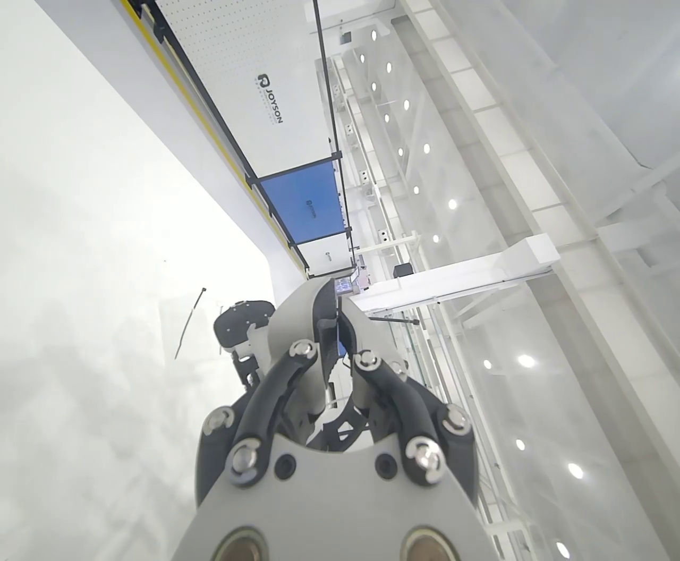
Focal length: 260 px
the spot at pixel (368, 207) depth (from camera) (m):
5.80
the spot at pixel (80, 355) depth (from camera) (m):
0.21
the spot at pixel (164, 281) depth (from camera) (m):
0.33
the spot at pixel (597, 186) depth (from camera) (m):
2.50
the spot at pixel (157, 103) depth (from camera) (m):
1.28
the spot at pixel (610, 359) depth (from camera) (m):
2.21
